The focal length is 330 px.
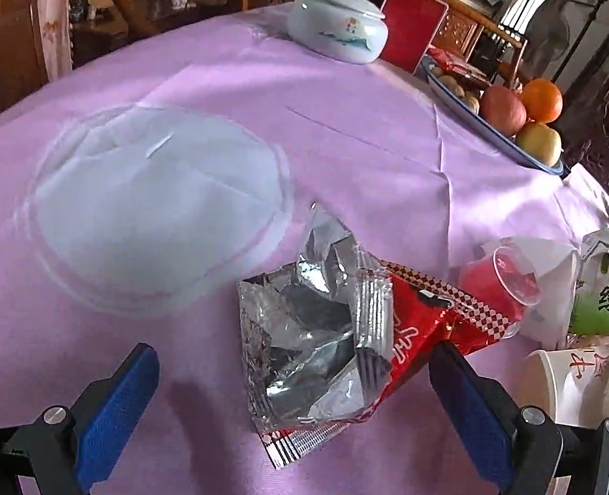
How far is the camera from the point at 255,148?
0.21 m

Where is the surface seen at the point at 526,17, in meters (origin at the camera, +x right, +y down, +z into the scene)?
(2.411, -2.482, 2.339)

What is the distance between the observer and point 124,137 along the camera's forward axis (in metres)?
0.18

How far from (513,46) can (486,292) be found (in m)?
1.22

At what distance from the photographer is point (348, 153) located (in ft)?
0.80

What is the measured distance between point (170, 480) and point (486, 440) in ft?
0.33

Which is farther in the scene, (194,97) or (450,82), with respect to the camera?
(450,82)

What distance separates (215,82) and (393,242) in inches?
7.74

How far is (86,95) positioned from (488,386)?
0.948 ft

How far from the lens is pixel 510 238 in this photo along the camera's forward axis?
0.23m

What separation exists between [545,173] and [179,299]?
51.4cm

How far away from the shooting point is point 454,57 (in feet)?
1.49

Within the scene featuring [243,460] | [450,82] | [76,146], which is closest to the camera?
[243,460]

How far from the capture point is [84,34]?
1074 millimetres

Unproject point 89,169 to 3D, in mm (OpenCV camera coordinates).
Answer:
(-121, -45, 157)

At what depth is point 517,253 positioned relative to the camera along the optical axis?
185 millimetres

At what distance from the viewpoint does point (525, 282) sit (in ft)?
0.56

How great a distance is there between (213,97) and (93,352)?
0.21 meters

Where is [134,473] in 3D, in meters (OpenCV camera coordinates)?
(-0.058, 0.078, 0.084)

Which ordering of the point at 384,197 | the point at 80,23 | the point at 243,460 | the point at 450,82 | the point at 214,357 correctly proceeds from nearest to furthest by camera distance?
the point at 243,460
the point at 214,357
the point at 384,197
the point at 450,82
the point at 80,23

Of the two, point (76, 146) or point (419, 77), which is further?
point (419, 77)

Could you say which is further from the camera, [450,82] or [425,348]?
[450,82]

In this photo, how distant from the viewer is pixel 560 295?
165 mm
